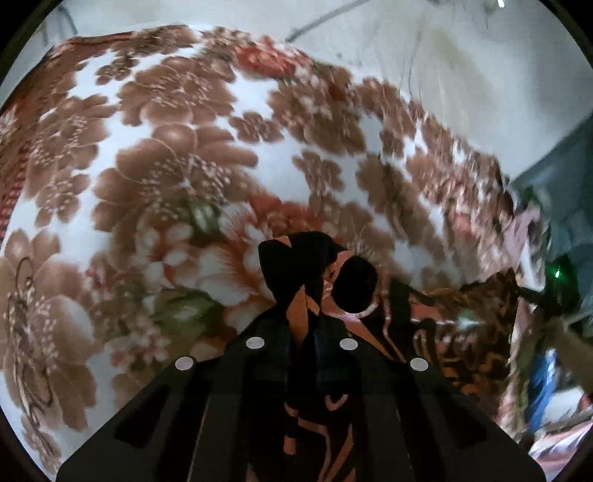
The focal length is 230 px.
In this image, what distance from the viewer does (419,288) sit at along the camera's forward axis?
332mm

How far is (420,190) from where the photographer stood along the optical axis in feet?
1.560

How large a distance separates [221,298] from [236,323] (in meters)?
0.028

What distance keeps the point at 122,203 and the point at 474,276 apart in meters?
0.705

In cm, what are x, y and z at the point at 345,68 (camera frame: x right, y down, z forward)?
(11.8, -46.9, 46.6)

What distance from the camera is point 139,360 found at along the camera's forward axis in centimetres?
14.4

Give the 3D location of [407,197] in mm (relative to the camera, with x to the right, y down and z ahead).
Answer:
(221, -98, 431)

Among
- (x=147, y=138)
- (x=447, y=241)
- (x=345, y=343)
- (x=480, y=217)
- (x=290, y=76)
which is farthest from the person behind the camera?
(x=480, y=217)

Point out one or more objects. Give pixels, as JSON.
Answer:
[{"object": "pale wall", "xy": [463, 56]}, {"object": "green light", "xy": [557, 274]}]

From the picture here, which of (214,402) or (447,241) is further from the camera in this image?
(447,241)

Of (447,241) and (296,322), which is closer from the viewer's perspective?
(296,322)

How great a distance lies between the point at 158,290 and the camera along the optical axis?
0.177 m

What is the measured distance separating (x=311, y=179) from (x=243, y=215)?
120mm

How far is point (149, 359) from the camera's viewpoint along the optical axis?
0.149m

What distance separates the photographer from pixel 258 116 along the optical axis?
1.058 feet

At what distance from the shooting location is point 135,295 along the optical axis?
165 mm

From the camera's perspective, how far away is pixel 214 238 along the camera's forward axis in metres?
0.220

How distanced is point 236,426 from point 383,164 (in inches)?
19.41
